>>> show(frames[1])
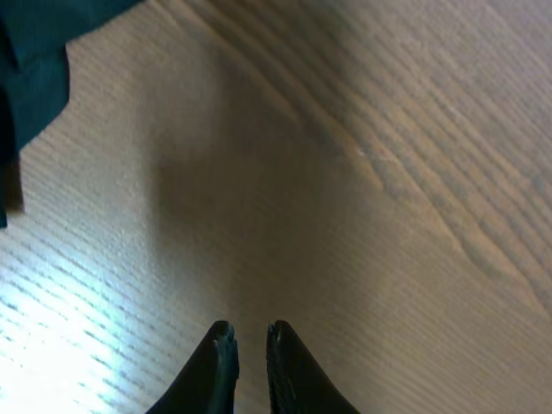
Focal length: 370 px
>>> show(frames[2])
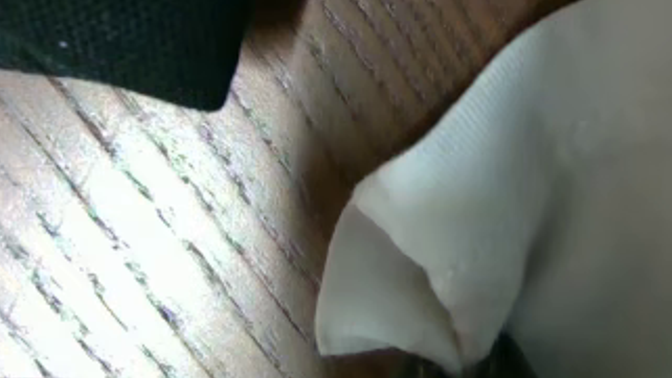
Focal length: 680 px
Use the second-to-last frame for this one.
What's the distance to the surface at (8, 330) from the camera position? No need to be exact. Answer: 157 mm
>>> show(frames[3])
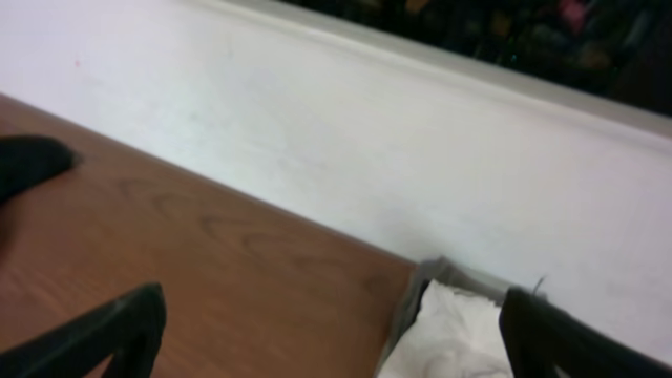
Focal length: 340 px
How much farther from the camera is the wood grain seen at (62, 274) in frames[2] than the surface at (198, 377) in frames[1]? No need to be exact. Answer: 36 mm
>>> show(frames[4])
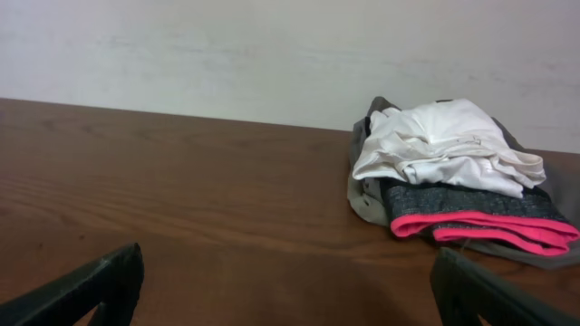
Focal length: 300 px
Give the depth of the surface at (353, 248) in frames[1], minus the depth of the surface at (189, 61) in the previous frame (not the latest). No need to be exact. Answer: -372 mm
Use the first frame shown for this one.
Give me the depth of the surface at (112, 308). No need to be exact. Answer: 172 mm
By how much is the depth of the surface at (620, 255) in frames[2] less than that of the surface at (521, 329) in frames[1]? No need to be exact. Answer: 170 mm
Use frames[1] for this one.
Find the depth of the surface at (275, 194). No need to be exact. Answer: 198 mm
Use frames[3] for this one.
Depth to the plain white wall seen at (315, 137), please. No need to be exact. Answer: 588 mm
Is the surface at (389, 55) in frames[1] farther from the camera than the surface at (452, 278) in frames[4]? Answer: yep
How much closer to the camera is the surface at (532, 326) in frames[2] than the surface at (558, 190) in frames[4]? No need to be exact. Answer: 282 mm
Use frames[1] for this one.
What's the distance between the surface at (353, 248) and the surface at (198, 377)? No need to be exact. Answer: 161 mm
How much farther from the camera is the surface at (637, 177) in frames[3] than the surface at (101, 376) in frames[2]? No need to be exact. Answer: 345 mm
